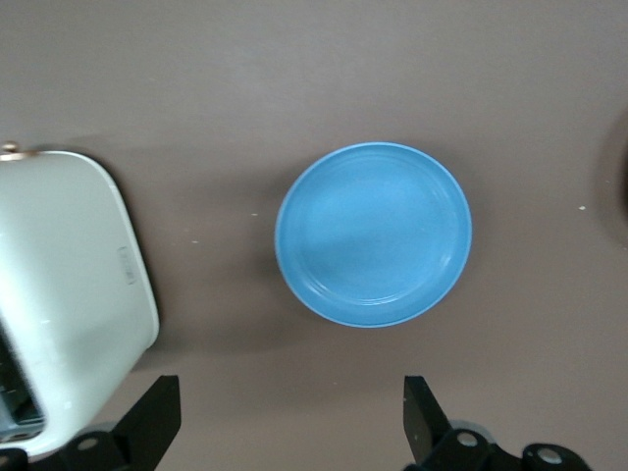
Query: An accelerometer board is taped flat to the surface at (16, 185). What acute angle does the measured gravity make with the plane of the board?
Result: 3°
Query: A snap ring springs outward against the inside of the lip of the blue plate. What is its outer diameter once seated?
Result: 19 centimetres
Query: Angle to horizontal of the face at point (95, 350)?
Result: 87°
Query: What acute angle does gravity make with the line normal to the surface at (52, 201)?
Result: 88°
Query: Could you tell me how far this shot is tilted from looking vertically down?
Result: 18°
